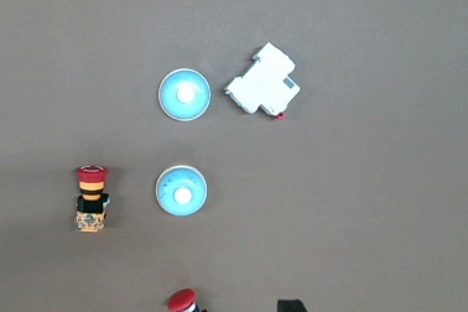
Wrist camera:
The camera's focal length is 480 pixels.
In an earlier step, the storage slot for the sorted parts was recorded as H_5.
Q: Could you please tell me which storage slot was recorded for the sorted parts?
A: The recorded storage slot was H_5.
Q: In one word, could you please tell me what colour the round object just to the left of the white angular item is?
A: Blue
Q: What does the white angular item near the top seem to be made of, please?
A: It seems to be made of plastic.
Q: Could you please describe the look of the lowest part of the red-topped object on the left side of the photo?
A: It has a mottled, multicoloured look with orange and paler patches.
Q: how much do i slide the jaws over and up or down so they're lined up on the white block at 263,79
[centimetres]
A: Right by 12.7 cm, up by 7.8 cm
